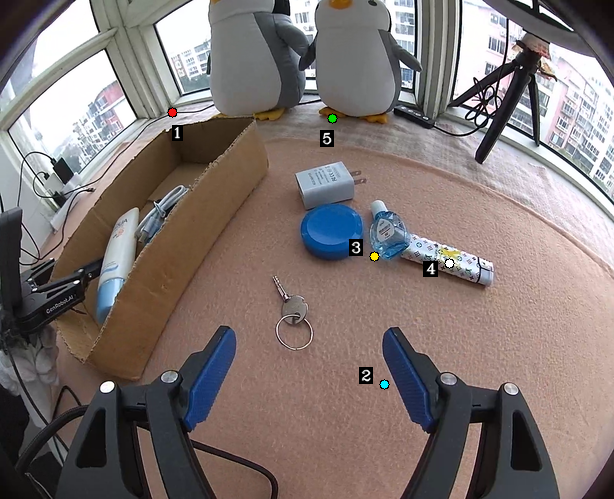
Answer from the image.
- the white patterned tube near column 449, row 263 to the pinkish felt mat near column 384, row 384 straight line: 99 millimetres
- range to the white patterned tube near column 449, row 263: 155 millimetres
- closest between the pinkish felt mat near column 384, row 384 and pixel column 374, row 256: the pinkish felt mat near column 384, row 384
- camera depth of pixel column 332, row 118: 307 millimetres
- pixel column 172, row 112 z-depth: 483 millimetres
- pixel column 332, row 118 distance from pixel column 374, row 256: 253 millimetres
